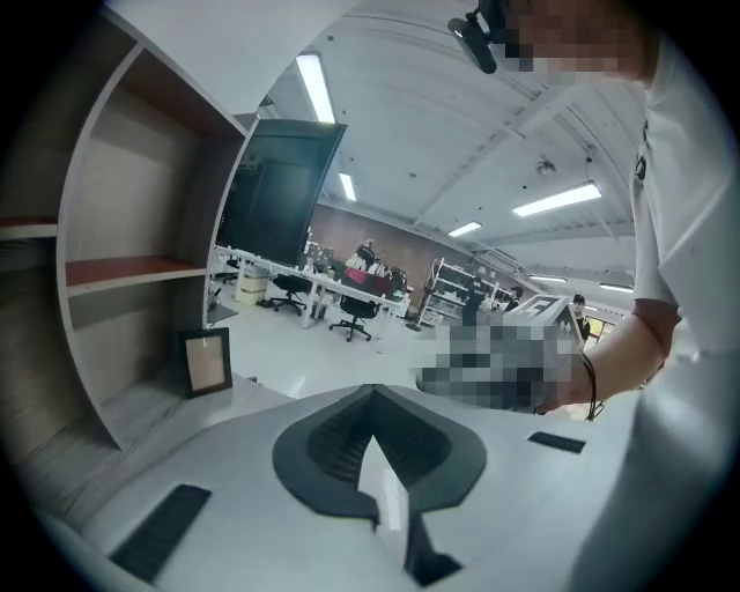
From where the picture was taken, the spot at (488,201) is about 8.1 feet away.
The distance from the camera to the spot at (507,239) is 10.8 feet.
The spot at (475,236) is at a depth of 13.4 feet.
From the viewpoint of this photo, the spot at (298,232) is 2.3 feet away.
Measured point to point, the spot at (298,232) and the spot at (488,201) are 10.8 feet apart.
